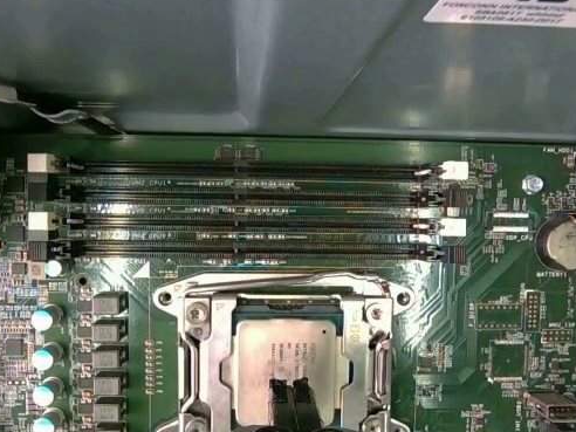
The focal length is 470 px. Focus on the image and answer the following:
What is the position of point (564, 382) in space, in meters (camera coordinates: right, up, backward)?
(0.117, -0.071, -0.196)

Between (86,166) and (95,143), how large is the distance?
0.010 metres

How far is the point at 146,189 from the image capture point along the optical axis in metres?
0.179

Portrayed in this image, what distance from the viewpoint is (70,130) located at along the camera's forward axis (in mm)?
178

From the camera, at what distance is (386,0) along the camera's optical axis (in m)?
0.077

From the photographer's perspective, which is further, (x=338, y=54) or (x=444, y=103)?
(x=444, y=103)

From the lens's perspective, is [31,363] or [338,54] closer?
[338,54]

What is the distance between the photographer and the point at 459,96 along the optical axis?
0.134 meters

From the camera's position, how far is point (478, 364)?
0.193 m

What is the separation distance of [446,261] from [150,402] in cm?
12.8

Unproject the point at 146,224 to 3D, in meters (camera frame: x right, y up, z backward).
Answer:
(-0.055, -0.003, -0.179)

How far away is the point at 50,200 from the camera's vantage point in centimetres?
16.2

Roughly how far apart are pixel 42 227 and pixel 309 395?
0.363ft

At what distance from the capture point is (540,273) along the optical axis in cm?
19.6

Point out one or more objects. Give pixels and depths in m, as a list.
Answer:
- cpu (294, 347): 0.177 m
- coin battery (563, 238): 0.190 m

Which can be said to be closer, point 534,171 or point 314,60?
point 314,60

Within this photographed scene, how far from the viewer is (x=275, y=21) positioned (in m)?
0.086

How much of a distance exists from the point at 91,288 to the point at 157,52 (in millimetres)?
105
